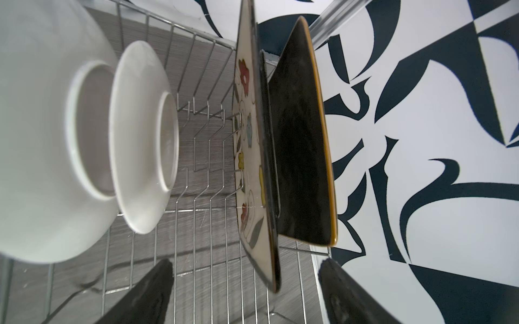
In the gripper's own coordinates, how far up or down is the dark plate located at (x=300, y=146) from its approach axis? Up by 20 millimeters.
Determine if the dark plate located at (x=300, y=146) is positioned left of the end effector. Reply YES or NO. NO.
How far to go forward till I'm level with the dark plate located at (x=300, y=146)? 109 millimeters.
